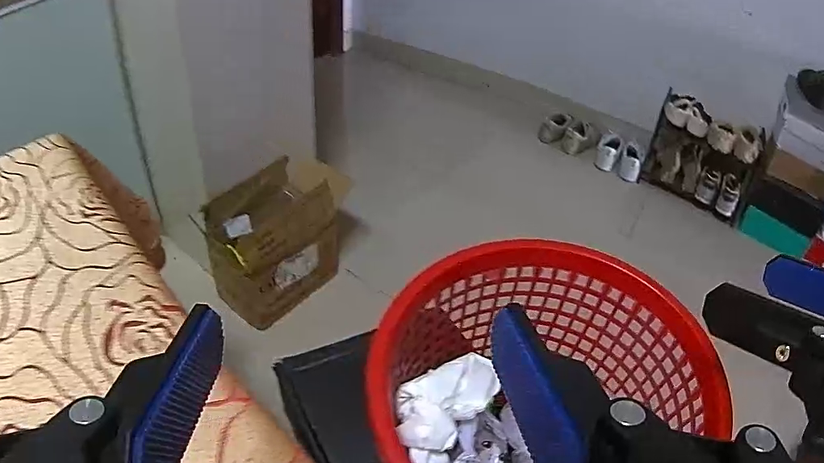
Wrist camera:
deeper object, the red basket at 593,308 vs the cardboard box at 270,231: The cardboard box.
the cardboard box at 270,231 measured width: 14.5 inches.
